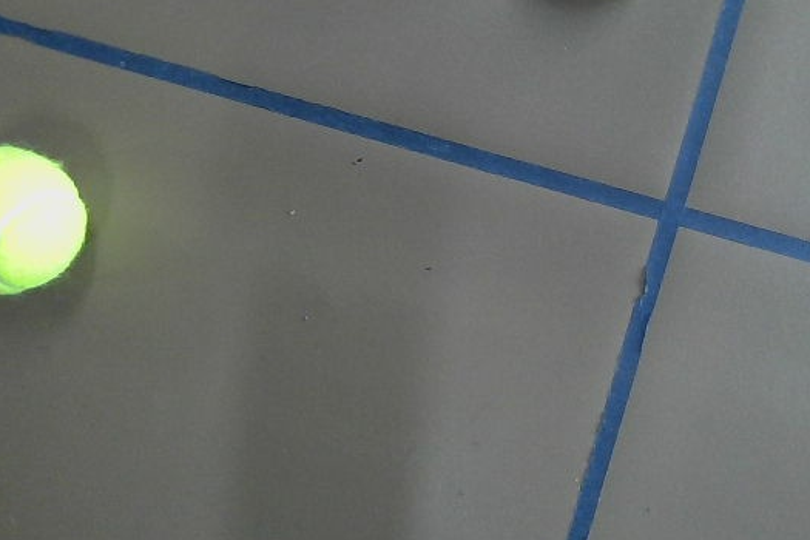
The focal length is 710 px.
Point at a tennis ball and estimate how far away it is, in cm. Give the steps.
Position in the image: (28, 210)
Endpoints: (29, 151), (29, 287)
Apparent size = 287 − 151 = 136 px
Real size ≈ 6.2 cm
Depth = focal length × real size / apparent size = 710 × 6.2 / 136 = 32.4 cm
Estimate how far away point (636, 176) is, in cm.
35.5
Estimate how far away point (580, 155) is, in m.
0.356
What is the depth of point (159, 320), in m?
0.363
